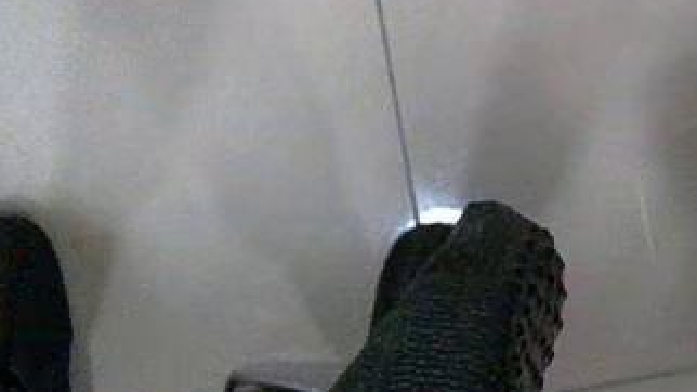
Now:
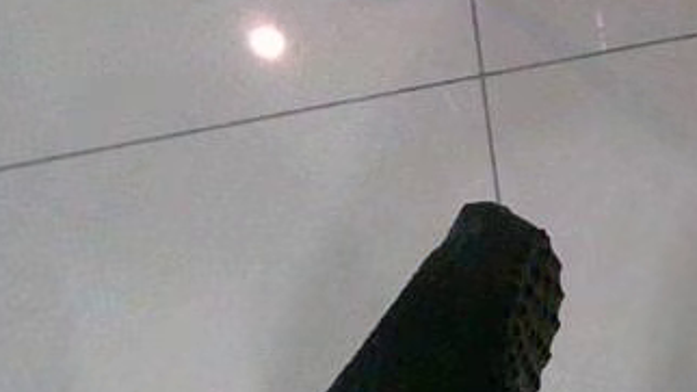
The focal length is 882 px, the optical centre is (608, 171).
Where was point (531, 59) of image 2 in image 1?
out of view
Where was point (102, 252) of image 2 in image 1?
out of view
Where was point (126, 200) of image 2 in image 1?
out of view
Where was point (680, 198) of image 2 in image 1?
out of view
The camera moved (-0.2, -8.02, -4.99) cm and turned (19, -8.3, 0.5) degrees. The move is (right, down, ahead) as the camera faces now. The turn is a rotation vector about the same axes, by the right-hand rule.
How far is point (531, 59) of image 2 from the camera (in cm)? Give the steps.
Same point in image 1: out of view, so can't triangulate
Depth ≈ 72.0 cm
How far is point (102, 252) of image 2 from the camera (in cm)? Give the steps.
Same point in image 1: out of view, so can't triangulate
Depth ≈ 72.5 cm
